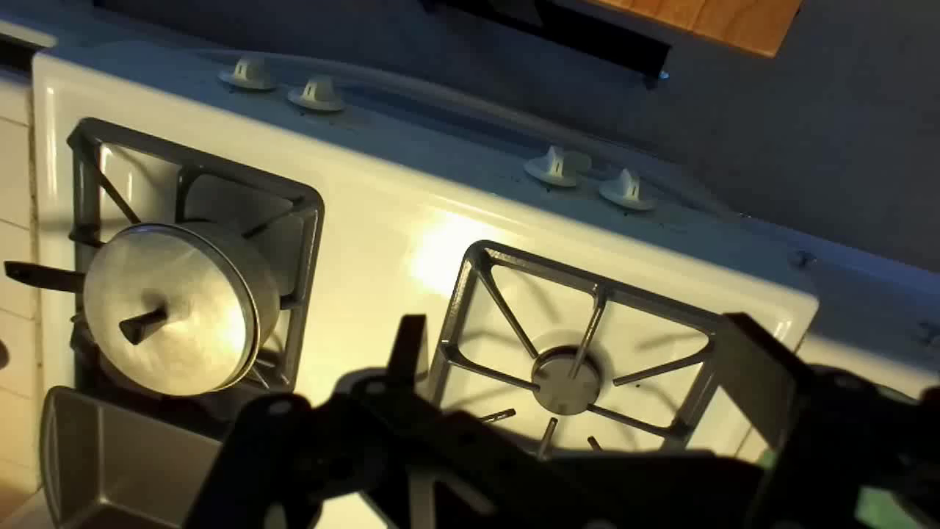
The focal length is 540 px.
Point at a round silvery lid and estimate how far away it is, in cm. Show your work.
Location: (161, 274)
Endpoints: (108, 242), (230, 379)
Size in the image = sqrt((230 - 108)**2 + (379 - 242)**2) = 183 px
Actual size ~ 15.5 cm
Depth = focal length * actual size / size in the image = 540 * 15.5 / 183 = 45.7 cm
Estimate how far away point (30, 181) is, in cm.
56.2
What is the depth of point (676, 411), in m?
0.533
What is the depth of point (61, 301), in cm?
60.8
